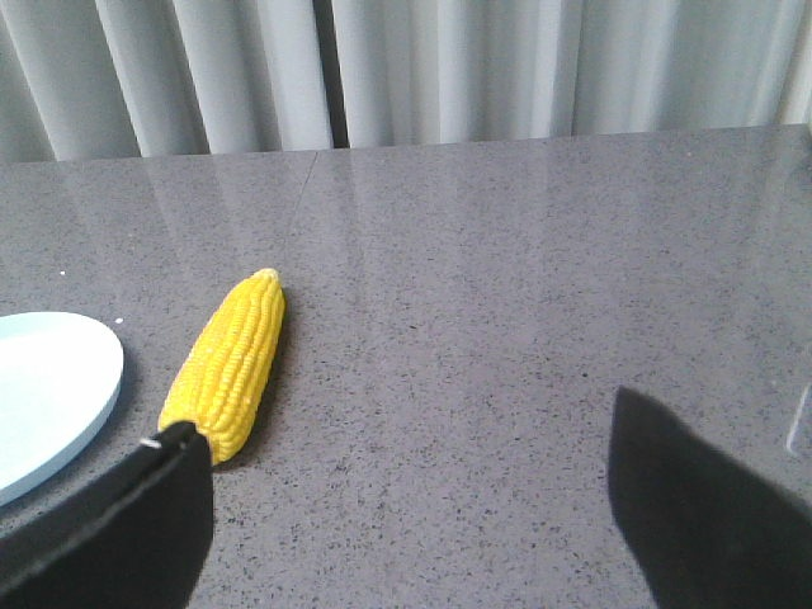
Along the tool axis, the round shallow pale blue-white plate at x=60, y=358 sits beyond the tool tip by 30 centimetres.
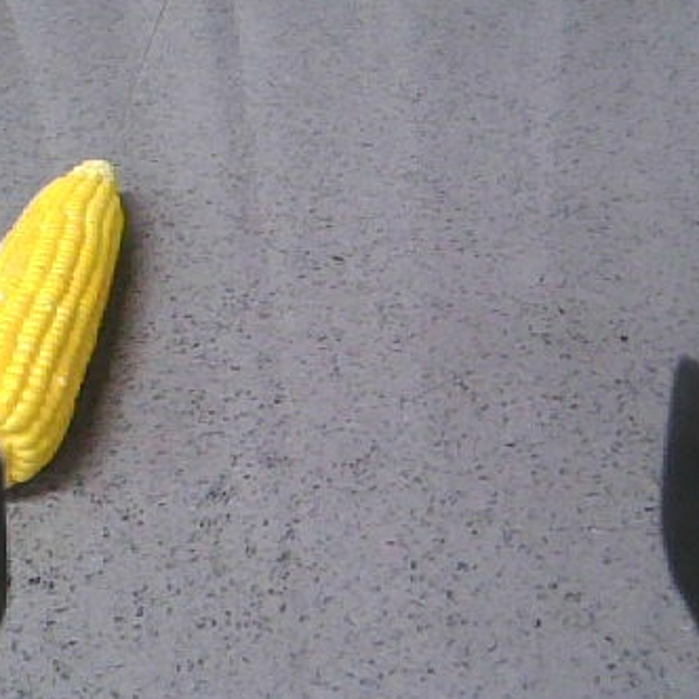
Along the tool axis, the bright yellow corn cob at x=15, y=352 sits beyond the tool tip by 22 centimetres.
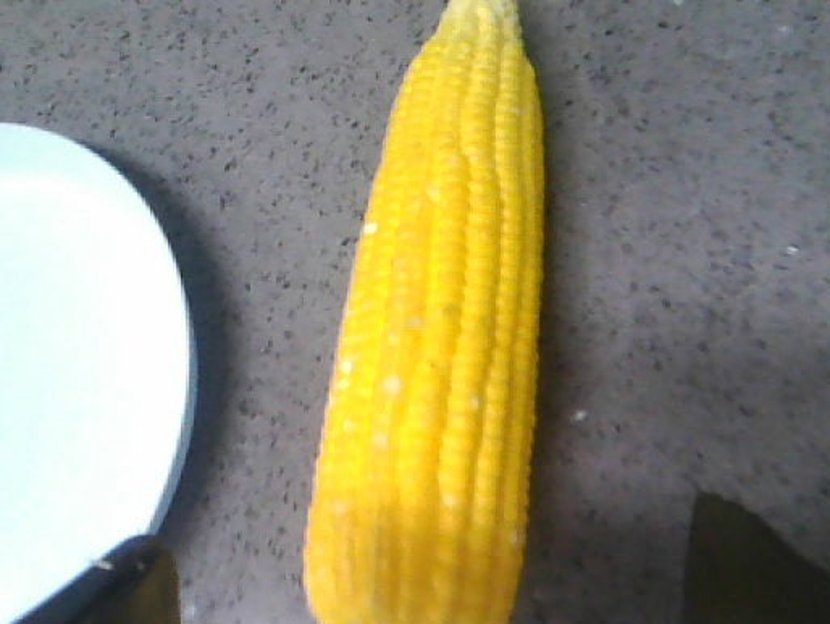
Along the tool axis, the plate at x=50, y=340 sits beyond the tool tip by 14 centimetres.
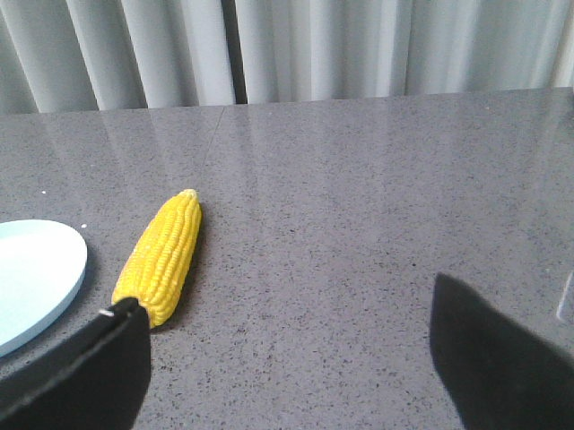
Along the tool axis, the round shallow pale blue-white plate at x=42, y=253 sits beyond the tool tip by 30 centimetres.
